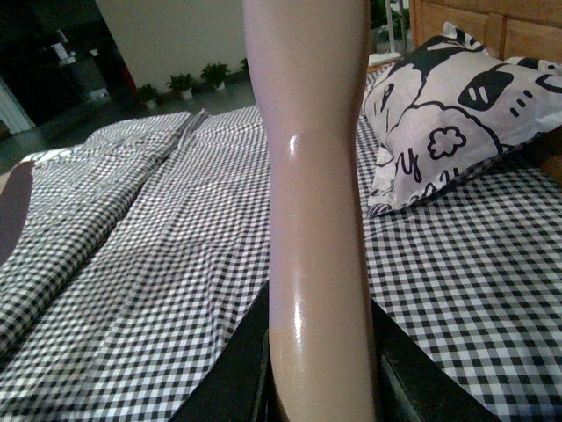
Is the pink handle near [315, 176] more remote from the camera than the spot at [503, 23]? no
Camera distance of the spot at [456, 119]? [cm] That's 65.6 cm.
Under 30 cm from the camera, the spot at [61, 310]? no
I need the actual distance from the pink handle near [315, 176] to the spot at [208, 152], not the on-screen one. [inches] Straight line: 55.8 in.
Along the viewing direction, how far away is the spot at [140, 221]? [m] Looks like 1.023 m.
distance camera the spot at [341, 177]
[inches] Somewhere near 3.4 in.
